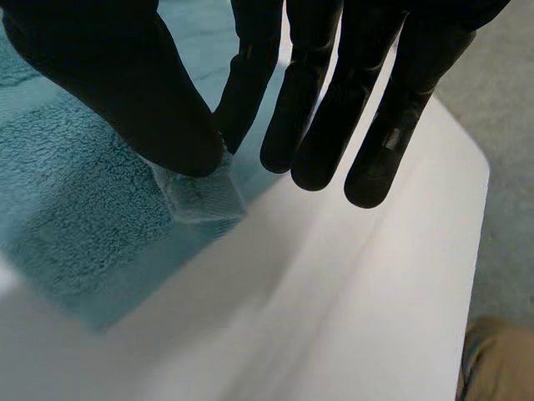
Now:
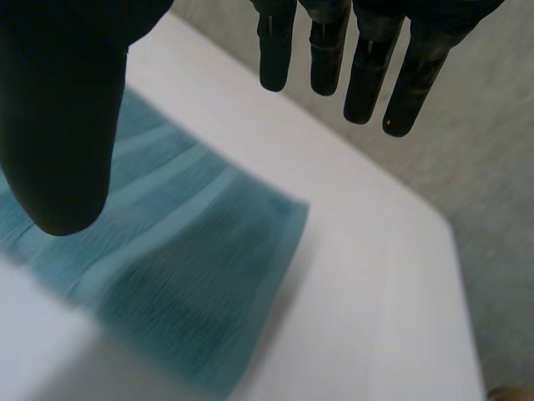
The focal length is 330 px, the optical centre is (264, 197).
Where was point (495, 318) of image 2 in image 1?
[508, 269]
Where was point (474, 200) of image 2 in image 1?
[525, 145]
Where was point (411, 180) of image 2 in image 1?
[462, 115]
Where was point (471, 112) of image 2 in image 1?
out of view
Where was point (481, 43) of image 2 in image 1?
out of view
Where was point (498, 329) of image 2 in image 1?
[508, 280]
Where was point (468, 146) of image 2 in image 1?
out of view
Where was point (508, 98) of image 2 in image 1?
out of view
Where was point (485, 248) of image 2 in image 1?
[520, 198]
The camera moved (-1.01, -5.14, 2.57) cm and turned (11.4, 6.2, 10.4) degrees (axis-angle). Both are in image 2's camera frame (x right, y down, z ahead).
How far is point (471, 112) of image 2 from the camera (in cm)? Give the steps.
In image 1: out of view, so can't triangulate
Depth by eye ≈ 54.3 cm
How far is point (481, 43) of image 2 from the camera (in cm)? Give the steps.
In image 1: out of view, so can't triangulate
Depth by eye ≈ 50.1 cm
